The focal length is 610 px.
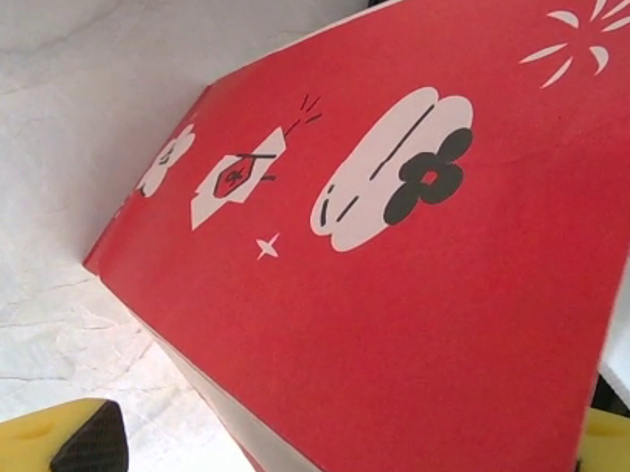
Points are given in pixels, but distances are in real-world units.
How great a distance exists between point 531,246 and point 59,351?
255 mm

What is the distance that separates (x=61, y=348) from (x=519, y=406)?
0.844 feet

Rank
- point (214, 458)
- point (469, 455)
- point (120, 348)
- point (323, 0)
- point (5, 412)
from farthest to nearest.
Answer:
point (323, 0)
point (214, 458)
point (120, 348)
point (5, 412)
point (469, 455)

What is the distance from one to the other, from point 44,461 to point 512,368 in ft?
0.174

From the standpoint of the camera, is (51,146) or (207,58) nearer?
(51,146)

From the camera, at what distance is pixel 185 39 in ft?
0.981

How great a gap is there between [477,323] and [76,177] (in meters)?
0.246

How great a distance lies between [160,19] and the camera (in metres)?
0.293

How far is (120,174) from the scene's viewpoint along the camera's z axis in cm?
28.7

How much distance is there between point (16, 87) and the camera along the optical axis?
0.263 m

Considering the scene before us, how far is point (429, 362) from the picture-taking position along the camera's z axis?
72mm

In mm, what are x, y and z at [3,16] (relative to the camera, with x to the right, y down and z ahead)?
(-137, -96, 259)

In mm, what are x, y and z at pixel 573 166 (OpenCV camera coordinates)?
(30, -8, 71)

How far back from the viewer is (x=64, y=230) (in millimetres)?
276

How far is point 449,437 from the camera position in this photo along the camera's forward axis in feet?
0.215

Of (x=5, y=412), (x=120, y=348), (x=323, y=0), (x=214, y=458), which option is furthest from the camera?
(x=323, y=0)

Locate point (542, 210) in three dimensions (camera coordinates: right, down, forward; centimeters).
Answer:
(2.7, -0.3, 7.2)

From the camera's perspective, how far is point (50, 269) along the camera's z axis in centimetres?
27.4

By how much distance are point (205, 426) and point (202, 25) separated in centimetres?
20.3

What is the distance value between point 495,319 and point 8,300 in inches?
9.87

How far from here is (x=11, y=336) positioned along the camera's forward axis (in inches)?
10.51

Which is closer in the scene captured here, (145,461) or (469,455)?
(469,455)
